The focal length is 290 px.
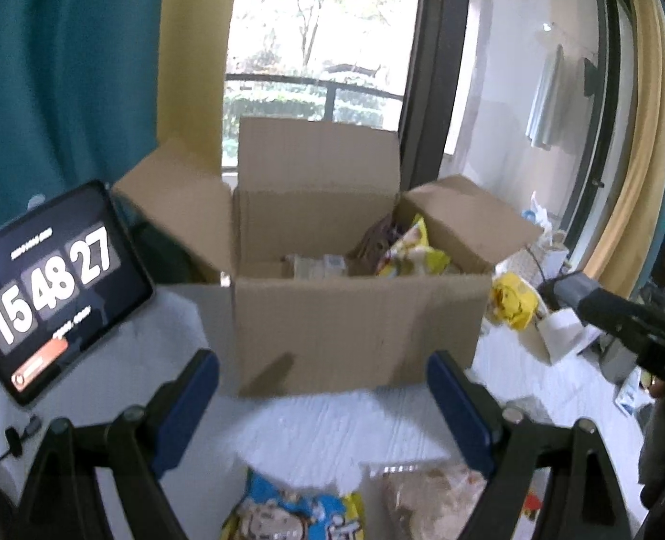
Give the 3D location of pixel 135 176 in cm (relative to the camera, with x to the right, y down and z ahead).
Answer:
(-15.5, -7.5, 18.6)

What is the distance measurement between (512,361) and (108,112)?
59.7 centimetres

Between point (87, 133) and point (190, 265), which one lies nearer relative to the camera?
point (87, 133)

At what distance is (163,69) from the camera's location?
0.744 ft

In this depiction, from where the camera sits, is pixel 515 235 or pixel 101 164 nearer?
pixel 101 164

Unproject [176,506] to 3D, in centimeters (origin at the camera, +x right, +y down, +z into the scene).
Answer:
(-12.1, 18.8, 15.0)

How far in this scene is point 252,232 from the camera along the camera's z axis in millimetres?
427

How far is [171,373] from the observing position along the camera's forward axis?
0.848 ft

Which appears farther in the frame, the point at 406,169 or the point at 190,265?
the point at 406,169

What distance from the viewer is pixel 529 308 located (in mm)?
353

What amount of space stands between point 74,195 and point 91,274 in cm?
9.8

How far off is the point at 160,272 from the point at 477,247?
41.6 centimetres

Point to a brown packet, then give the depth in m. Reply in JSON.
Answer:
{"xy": [375, 245], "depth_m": 0.465}

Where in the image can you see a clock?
(46, 283)

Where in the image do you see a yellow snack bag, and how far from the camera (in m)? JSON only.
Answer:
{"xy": [413, 250], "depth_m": 0.330}

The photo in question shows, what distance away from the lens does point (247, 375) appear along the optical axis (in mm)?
221

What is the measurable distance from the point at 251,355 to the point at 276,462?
0.329 ft

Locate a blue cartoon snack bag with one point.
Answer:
[289,536]

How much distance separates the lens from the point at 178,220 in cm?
20.1

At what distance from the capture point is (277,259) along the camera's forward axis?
461 millimetres

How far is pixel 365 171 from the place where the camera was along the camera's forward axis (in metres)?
0.45

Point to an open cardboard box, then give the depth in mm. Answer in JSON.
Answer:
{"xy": [361, 322], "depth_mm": 238}
